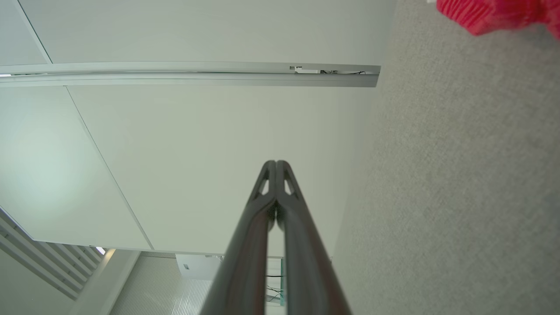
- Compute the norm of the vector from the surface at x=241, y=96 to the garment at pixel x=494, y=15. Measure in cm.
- 65.4 cm.
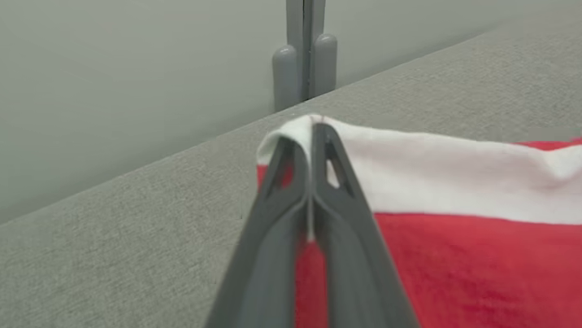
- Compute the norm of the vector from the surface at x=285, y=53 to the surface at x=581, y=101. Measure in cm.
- 35.3 cm.
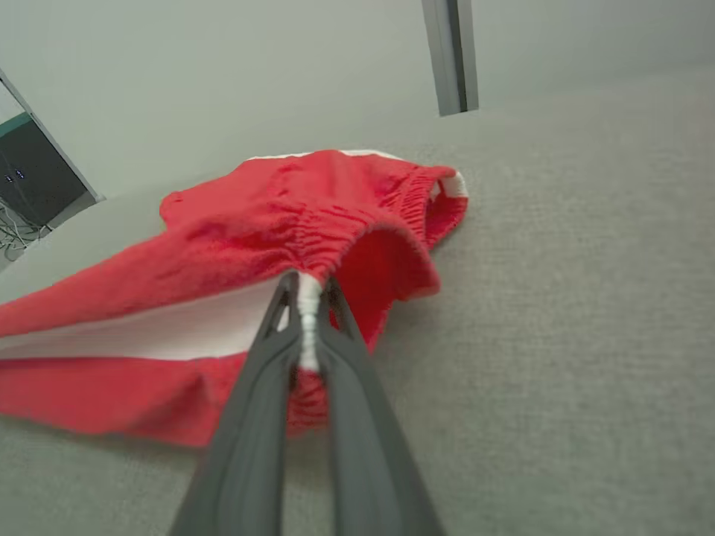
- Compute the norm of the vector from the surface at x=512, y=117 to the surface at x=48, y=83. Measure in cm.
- 98.9 cm.
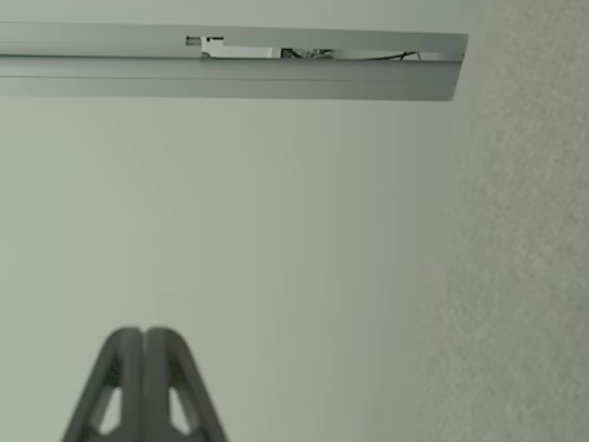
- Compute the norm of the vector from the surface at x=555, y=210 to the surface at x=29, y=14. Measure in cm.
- 53.0 cm.
